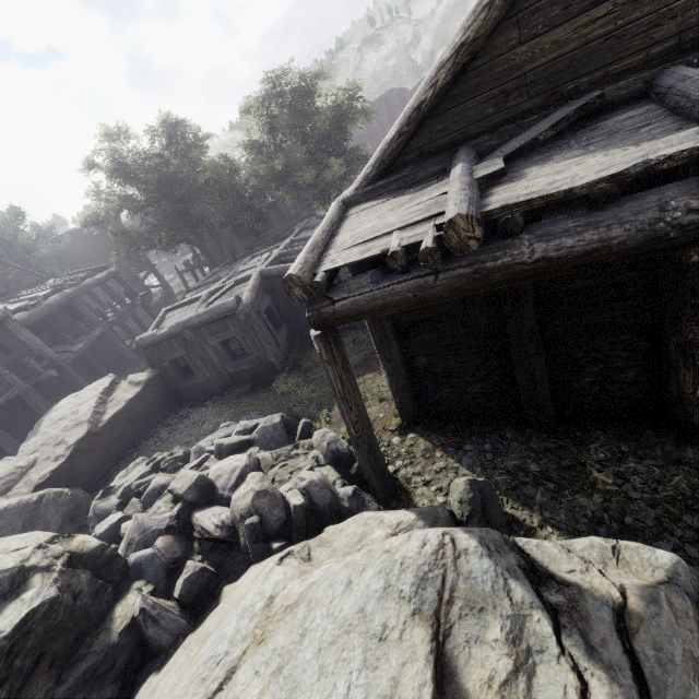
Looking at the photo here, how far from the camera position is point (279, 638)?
12.0 ft

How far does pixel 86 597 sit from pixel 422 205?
706 cm

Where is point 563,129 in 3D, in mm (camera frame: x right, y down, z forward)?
(2685, -2767, 4395)

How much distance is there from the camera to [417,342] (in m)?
7.01

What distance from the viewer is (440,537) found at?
373cm

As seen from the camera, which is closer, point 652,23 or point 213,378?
point 652,23

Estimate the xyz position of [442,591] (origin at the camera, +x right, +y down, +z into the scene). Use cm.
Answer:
(91, 235, 339)

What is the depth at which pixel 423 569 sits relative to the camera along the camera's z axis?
3.52 m

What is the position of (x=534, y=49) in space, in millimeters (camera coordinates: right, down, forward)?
(2264, -3666, 4273)

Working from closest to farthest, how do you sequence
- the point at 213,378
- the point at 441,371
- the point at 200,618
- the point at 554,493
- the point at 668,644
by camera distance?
the point at 668,644 < the point at 200,618 < the point at 554,493 < the point at 441,371 < the point at 213,378

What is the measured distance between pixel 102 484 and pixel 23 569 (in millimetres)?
6923

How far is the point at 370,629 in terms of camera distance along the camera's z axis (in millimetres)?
3293

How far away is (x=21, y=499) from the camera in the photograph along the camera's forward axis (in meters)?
8.02

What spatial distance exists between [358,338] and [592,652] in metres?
10.4

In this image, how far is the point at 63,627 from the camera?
4.48 m

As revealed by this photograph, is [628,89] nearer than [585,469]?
Yes

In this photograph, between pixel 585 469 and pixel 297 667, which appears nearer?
pixel 297 667

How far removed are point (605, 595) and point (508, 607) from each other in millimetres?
974

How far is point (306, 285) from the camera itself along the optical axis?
15.2ft

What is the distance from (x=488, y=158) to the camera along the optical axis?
4.65 metres

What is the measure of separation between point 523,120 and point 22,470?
13526mm

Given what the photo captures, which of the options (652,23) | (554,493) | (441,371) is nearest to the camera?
(652,23)

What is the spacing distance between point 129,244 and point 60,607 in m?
24.8
